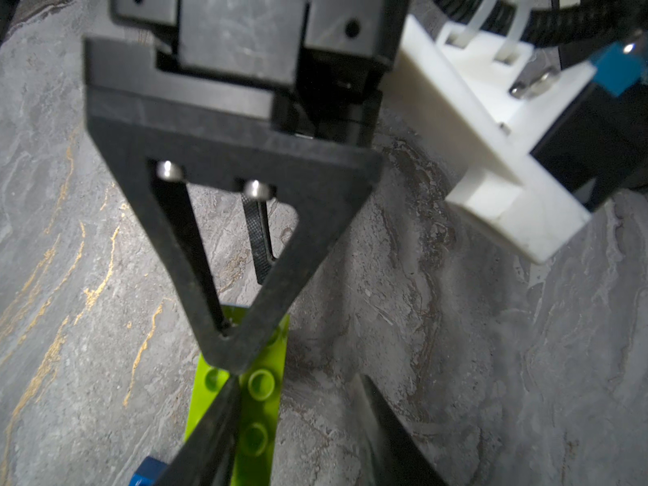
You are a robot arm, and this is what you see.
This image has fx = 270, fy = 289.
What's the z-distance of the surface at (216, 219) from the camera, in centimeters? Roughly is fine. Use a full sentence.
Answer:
The range from the camera to the surface at (216, 219) is 20 centimeters.
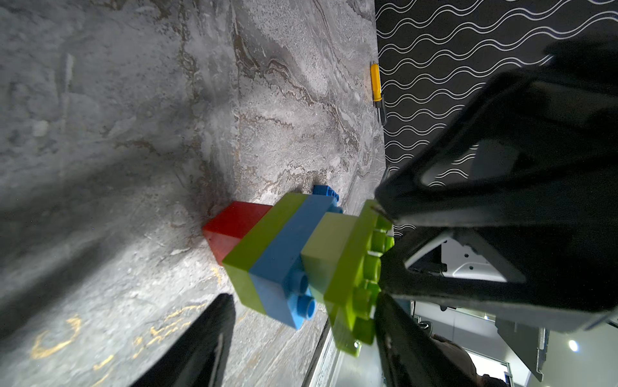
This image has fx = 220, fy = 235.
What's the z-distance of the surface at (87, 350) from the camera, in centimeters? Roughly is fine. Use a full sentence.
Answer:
The range from the camera to the surface at (87, 350) is 10 centimeters.
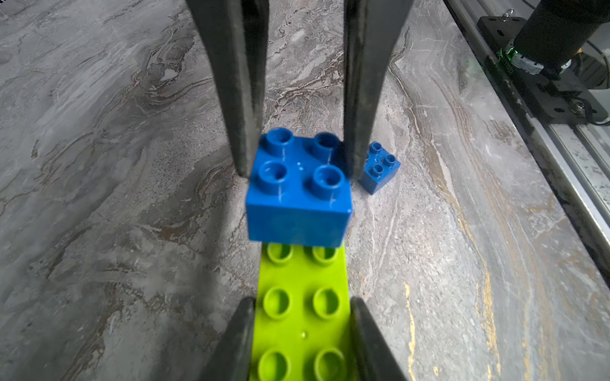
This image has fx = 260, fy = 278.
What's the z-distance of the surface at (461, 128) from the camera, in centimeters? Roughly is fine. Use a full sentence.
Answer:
The range from the camera to the surface at (461, 128) is 27 centimeters.
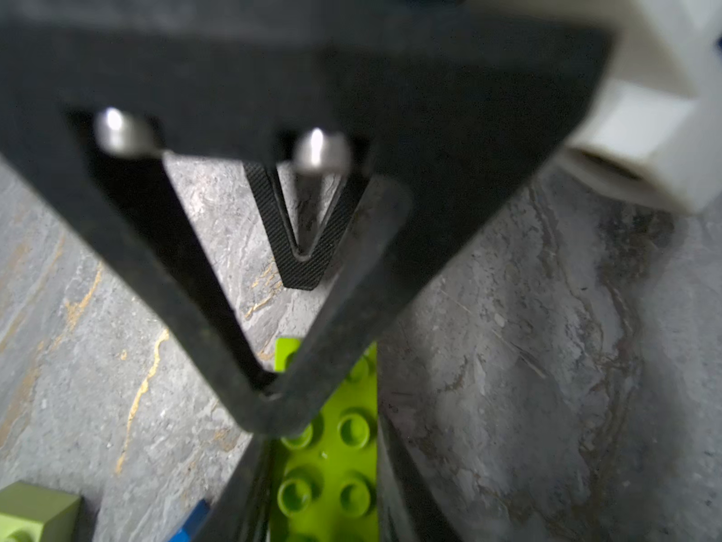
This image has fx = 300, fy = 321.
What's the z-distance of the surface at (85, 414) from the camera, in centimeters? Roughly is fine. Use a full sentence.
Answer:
The range from the camera to the surface at (85, 414) is 13 centimeters.
